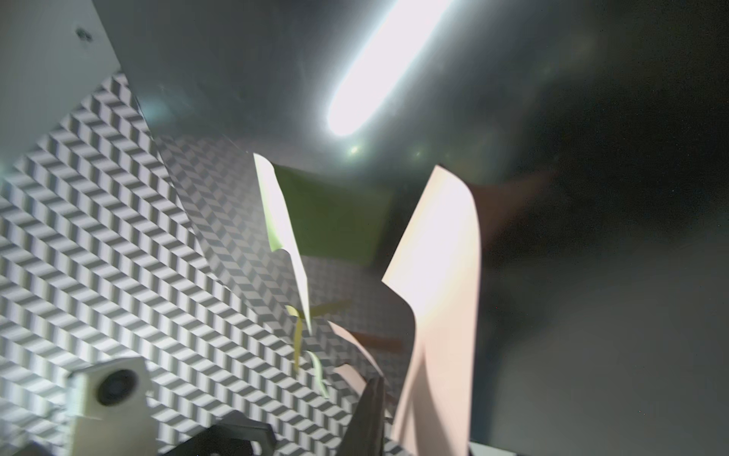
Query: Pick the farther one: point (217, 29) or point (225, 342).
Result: Point (225, 342).
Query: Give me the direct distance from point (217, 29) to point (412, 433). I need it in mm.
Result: About 175 mm.
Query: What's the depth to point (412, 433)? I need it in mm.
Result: About 125 mm.
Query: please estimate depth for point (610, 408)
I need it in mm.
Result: About 89 mm.
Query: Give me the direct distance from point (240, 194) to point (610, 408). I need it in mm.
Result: About 200 mm.
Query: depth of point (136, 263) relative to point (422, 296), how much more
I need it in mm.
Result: About 367 mm.
